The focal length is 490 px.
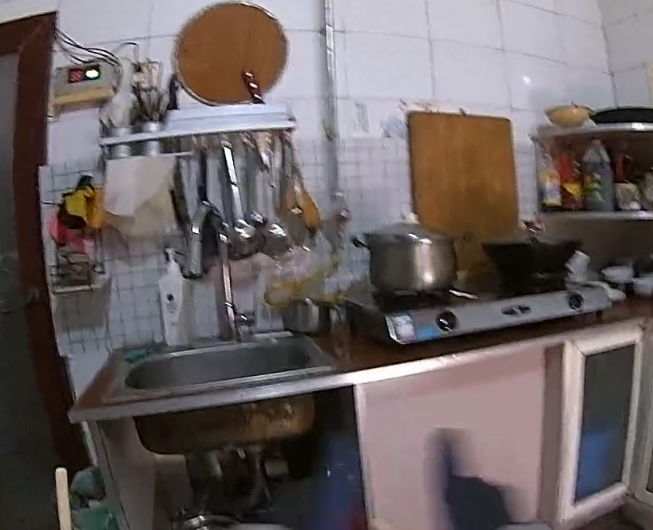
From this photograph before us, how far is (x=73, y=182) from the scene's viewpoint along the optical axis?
1364 millimetres

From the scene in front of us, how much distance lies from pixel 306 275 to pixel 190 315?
377 mm

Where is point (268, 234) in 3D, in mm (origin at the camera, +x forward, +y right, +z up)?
(1431, -169, 91)

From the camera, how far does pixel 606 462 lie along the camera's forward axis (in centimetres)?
123.2

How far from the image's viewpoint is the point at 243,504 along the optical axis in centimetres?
128.7

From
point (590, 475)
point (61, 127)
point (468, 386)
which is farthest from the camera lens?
point (61, 127)

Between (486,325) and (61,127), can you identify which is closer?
(486,325)

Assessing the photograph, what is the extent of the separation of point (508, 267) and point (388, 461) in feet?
2.201

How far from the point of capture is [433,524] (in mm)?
1127

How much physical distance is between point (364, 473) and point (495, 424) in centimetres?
38.0

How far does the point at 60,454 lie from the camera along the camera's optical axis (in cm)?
138.2

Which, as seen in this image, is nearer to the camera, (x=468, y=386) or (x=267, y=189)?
(x=468, y=386)

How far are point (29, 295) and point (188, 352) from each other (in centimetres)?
58.5

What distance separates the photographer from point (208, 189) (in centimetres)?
139.5

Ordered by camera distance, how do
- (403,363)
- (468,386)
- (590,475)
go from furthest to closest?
(590,475)
(468,386)
(403,363)

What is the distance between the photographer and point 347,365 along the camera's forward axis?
3.419 ft

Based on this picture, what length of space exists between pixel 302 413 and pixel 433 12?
1464mm

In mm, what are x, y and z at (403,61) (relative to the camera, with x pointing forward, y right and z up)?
(1612, 251, 721)

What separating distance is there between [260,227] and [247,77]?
0.485m

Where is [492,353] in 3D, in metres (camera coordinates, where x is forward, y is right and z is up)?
(1.080, 0.382, -0.204)

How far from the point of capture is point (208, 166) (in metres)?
1.394

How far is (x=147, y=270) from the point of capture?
1.436m

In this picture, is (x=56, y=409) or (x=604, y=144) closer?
(x=56, y=409)
